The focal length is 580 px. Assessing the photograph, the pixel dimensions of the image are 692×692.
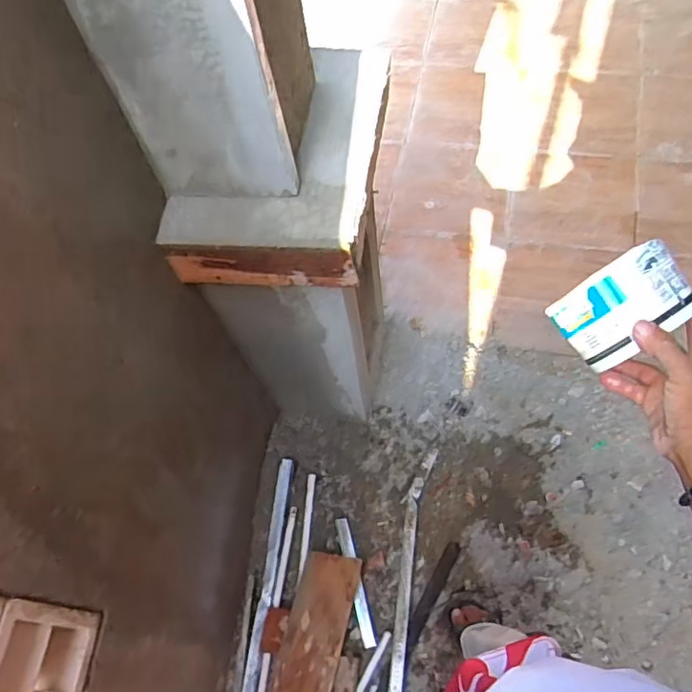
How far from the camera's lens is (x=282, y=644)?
117.1 centimetres

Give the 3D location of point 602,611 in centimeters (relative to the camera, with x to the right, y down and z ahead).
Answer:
(55.7, 57.5, 117.1)

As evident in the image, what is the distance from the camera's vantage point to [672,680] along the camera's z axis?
1.128 metres

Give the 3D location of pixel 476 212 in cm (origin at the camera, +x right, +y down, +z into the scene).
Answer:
(39.9, -39.3, 180.1)

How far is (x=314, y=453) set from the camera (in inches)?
56.61

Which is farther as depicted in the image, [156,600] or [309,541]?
[309,541]

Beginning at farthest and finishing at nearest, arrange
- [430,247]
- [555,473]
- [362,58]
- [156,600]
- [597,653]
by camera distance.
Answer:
[430,247] → [555,473] → [597,653] → [362,58] → [156,600]

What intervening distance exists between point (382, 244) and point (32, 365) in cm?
123.6

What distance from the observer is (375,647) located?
116.9 cm

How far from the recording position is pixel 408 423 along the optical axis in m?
1.479

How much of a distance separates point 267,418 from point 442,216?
0.836m

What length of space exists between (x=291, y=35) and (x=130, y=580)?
0.816 m

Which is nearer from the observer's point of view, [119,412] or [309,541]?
[119,412]

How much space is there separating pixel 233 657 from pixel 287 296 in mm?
769

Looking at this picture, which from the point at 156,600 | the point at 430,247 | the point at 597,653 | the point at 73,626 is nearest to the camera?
the point at 73,626

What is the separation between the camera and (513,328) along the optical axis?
1.574 metres

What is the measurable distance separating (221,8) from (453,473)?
1.021 m

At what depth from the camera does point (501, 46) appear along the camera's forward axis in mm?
2064

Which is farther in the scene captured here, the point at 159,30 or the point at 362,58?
the point at 362,58

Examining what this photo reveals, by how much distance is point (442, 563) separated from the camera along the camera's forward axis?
1256mm

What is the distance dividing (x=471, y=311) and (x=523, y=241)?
10.94 inches

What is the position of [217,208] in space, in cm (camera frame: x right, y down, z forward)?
(-19.2, -20.2, 92.9)

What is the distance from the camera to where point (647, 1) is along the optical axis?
2.151 metres
